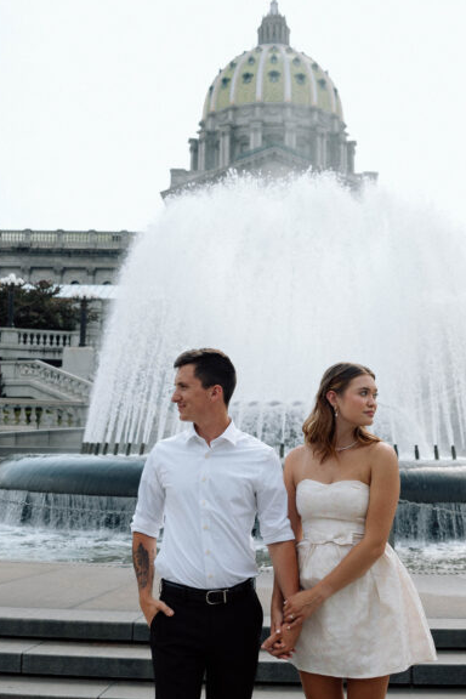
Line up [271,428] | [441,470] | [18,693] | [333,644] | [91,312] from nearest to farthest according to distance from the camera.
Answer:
[333,644]
[18,693]
[441,470]
[271,428]
[91,312]

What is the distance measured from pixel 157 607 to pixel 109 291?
66.2 metres

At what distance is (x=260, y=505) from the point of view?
3323mm

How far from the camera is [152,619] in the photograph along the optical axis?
324 centimetres

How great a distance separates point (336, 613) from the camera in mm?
3233

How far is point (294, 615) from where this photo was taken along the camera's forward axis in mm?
3190

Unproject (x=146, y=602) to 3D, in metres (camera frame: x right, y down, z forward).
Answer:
(-0.33, 0.95, 3.22)

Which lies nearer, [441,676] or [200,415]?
[200,415]

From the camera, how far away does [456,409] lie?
66.4ft

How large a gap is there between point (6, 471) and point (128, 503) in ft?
9.24

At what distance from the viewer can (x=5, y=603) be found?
6501 mm

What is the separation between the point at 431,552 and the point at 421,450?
813cm

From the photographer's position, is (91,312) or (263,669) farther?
(91,312)

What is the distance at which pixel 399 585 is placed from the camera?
3.34 metres

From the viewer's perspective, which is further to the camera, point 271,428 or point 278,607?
point 271,428

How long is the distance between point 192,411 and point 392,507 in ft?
2.77

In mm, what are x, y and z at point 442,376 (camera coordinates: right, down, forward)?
(4989, 653, 20476)

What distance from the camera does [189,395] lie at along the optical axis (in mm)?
3323

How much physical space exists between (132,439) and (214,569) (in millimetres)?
16658

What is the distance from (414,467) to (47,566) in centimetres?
575

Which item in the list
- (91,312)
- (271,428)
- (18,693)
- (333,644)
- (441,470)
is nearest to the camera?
(333,644)

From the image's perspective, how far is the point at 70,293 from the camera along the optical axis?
7225 cm

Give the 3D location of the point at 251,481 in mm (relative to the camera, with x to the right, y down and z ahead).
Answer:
(72, 505, 3288)
